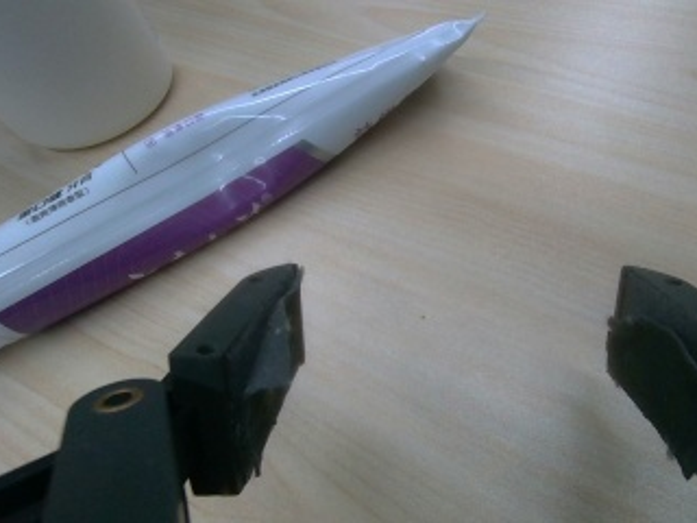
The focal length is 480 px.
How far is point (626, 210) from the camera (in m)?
0.148
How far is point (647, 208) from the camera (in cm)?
14.8
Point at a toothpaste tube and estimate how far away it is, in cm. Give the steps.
Position in the image: (170, 192)
Edge pixels: (177, 124), (232, 225)
Size in pixels = sqrt((232 - 177)^2 + (225 - 124)^2) = 115 px
Actual size: about 3.5 cm
Depth = focal length * actual size / size in pixels = 480 * 3.5 / 115 = 14.6 cm
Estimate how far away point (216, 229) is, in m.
0.152
